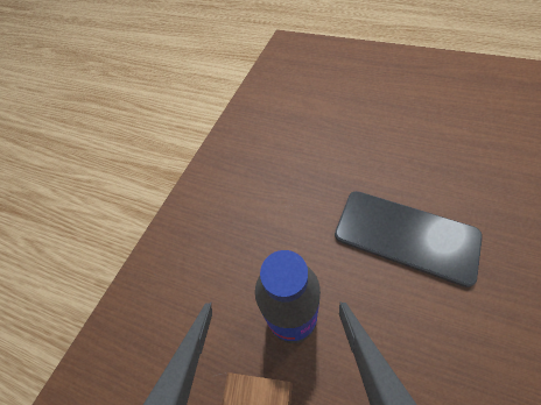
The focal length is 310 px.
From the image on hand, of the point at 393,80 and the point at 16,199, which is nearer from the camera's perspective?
the point at 393,80

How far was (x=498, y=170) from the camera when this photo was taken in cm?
36.4

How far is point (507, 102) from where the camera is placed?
0.420m

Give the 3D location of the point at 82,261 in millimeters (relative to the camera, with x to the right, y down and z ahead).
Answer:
(-649, 202, 1071)

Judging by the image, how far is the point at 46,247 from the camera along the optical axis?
111.6 centimetres

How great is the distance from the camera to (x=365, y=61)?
50.0 cm

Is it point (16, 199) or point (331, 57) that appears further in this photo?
point (16, 199)

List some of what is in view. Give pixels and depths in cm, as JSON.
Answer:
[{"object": "bottle", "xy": [286, 288], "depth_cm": 18.7}, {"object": "phone", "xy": [412, 237], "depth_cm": 32.1}]

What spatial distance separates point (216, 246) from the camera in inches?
13.73

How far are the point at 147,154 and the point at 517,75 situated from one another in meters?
1.243

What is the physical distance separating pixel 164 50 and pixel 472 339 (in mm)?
1925

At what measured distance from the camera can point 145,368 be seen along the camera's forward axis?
289mm

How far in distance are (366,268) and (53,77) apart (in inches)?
80.30

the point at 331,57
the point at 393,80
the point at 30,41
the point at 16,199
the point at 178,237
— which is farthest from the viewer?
the point at 30,41

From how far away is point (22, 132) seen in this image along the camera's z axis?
147.2 centimetres

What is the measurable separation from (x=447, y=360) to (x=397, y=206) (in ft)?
0.504

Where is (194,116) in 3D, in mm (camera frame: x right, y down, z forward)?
(-351, -396, 1410)

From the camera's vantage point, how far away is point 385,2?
70.01 inches
